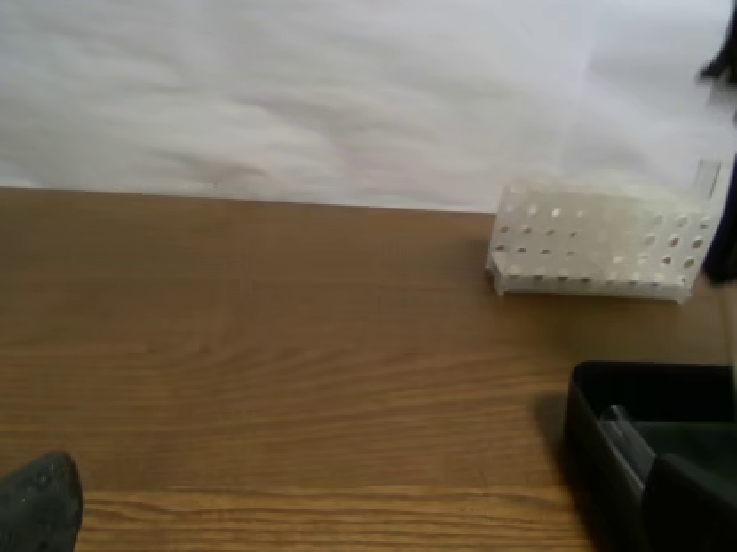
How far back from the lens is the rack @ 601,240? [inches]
19.3 in
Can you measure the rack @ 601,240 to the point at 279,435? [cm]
31.8 cm
